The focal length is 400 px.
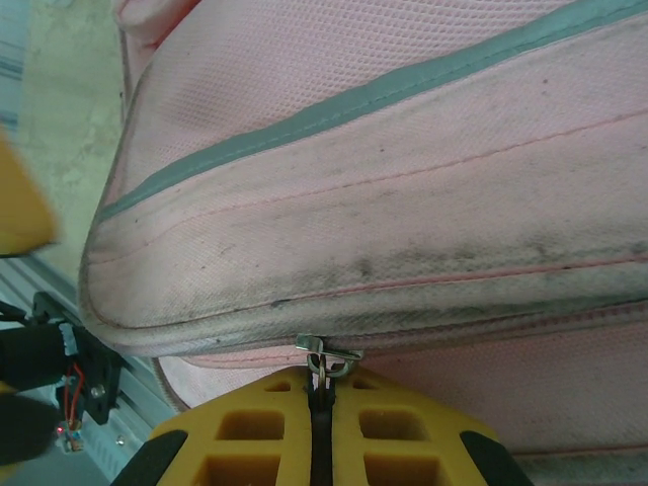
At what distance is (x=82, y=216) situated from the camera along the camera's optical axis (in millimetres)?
421

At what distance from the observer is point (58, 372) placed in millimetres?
392

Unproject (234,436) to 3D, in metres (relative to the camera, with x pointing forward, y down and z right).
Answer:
(0.070, 0.035, -0.015)

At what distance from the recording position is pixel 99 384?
0.379m

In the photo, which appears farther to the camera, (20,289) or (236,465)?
(20,289)

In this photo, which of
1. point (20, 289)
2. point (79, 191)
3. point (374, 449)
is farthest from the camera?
point (20, 289)

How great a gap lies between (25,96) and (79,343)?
0.359 m

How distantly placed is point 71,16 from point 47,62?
3.07 inches

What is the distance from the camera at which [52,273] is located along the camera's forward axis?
1.541ft

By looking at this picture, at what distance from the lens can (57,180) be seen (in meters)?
0.464

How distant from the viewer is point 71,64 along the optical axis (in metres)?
0.444

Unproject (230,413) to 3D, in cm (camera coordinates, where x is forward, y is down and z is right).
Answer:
(6.9, 3.0, -1.6)

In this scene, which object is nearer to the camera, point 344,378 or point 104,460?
point 344,378

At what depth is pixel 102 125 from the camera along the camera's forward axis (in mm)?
395

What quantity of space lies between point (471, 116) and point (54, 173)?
0.517 meters

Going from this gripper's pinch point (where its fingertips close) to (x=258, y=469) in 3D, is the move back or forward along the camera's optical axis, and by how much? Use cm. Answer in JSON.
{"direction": "back", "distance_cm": 3.4}

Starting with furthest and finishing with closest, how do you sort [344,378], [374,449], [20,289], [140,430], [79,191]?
[20,289]
[79,191]
[140,430]
[344,378]
[374,449]

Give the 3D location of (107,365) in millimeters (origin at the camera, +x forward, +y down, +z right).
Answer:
(371, 117, -200)

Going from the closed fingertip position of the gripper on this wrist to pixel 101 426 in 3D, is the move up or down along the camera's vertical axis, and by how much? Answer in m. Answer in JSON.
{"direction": "down", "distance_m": 0.148}

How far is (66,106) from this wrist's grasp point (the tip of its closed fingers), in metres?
0.497

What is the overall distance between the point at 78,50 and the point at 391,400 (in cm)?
51.2

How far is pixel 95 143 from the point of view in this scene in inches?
15.89

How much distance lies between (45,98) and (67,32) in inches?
3.51

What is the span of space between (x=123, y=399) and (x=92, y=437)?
0.073 metres

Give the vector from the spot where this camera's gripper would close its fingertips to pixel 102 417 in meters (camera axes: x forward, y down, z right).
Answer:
(0.284, 0.135, -0.210)

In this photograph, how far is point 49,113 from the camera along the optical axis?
0.482m

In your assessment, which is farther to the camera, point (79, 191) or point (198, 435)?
point (79, 191)
